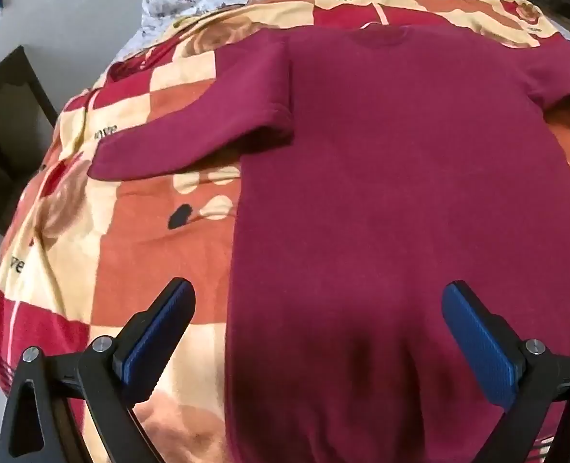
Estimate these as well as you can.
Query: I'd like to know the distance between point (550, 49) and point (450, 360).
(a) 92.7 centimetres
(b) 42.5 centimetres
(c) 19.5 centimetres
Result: b
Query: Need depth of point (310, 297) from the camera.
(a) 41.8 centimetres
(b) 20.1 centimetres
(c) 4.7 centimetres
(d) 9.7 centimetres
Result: b
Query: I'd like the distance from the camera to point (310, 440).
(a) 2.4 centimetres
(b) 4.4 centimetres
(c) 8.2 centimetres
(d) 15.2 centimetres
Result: d
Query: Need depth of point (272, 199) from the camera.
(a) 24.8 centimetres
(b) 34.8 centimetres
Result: a
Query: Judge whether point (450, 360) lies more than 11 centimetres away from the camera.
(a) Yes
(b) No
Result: a
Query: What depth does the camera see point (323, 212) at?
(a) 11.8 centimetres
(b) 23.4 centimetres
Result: b
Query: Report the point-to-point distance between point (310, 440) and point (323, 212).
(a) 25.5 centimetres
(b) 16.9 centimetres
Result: b
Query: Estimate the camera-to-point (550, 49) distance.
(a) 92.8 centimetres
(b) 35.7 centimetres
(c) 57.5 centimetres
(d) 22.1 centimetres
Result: d
